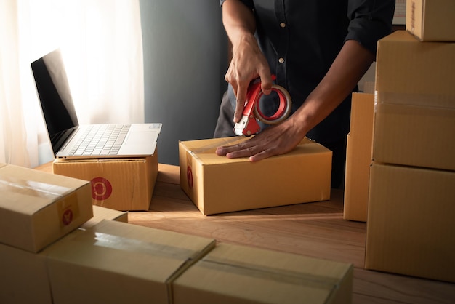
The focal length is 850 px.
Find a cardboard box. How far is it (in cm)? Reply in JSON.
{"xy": [253, 177], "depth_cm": 171.6}
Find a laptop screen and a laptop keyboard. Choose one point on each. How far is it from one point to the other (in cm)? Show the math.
Laptop screen: pixel (54, 97), depth ~ 185.5 cm
Laptop keyboard: pixel (101, 140), depth ~ 183.3 cm
Offset in the image plane ~ 14.0 cm
Depth offset = 185.5 - 183.3 = 2.2 cm
Total distance = sqrt(offset in the image plane**2 + depth offset**2) = sqrt(14.0**2 + 2.2**2) = 14.2 cm
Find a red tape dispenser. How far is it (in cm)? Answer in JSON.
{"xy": [256, 113], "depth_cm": 177.9}
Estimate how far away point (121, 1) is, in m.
2.449
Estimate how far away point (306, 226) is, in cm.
165.8
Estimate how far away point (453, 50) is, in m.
1.384
